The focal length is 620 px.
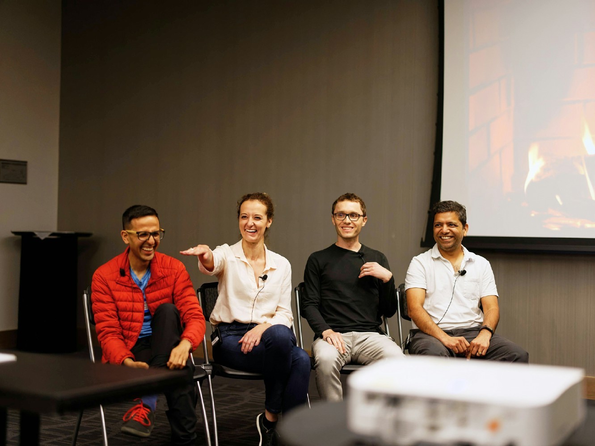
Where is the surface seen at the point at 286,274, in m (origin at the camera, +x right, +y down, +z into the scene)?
(-0.06, 0.27, 3.26)

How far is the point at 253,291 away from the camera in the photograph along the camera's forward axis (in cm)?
313

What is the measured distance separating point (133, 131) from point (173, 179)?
0.69 m

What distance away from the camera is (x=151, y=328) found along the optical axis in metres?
2.98

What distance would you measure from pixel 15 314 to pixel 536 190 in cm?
494

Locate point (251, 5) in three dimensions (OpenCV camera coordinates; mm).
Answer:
(-374, -1782, 5103)

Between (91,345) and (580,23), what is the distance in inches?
129

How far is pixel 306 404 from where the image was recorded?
2955 millimetres

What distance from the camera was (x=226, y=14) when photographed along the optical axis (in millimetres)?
5248

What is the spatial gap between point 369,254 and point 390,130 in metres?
1.31

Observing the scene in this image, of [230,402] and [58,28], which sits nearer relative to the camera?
[230,402]

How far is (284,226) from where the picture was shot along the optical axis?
4.89 metres

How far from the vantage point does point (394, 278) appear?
14.6 feet

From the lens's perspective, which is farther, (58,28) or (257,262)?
(58,28)

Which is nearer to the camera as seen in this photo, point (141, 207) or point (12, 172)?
point (141, 207)

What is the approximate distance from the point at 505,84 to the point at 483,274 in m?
1.31

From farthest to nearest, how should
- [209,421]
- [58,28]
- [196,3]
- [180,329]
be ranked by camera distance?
[58,28] > [196,3] > [209,421] > [180,329]

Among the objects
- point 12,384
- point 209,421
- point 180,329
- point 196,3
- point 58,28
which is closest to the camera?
point 12,384

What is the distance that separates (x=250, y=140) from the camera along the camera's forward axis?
16.7ft

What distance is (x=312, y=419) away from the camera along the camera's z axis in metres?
1.26

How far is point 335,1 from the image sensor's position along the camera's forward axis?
4667 millimetres

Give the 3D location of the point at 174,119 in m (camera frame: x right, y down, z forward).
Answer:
(-1.09, -0.92, 5.55)

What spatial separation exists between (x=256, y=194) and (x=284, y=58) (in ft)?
6.39
